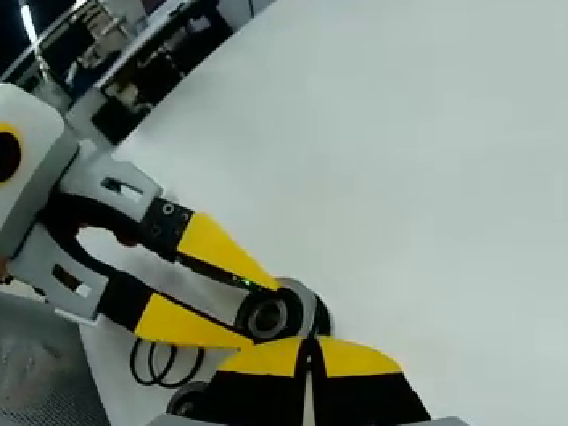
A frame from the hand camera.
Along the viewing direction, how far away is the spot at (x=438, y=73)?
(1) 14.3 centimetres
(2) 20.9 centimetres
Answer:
2
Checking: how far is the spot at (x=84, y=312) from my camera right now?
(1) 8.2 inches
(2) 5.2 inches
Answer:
2
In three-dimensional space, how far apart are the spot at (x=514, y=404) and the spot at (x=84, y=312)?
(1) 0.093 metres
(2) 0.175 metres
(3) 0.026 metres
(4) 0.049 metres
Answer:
2
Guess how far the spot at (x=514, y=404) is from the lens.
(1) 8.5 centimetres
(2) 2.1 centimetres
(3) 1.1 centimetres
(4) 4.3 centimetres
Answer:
1
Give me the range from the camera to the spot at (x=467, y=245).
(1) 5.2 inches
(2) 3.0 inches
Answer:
1
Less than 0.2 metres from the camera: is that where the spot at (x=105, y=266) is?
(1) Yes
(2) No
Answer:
1
